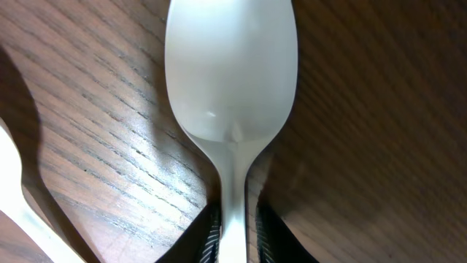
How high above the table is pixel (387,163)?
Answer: around 0 millimetres
